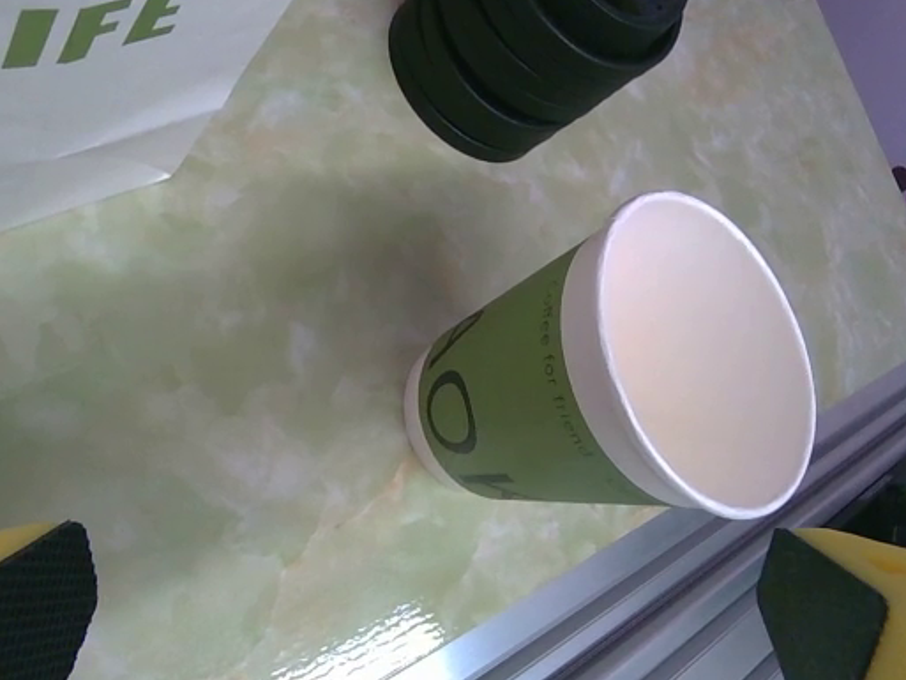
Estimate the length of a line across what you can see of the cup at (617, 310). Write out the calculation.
True size ≈ 8.0 cm
Edges: (602, 502), (627, 203)
Size in the image = √((627 − 602)² + (502 − 203)²) = 300 px
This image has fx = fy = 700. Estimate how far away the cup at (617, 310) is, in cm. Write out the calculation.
Depth = focal length × true size / size in the image = 700 × 8.0 / 300 = 18.7 cm
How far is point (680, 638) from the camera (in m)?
0.297
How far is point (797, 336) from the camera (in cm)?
20.5
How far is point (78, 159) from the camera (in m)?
0.173
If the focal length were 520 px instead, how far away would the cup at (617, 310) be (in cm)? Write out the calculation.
Depth = focal length × true size / size in the image = 520 × 8.0 / 300 = 13.9 cm
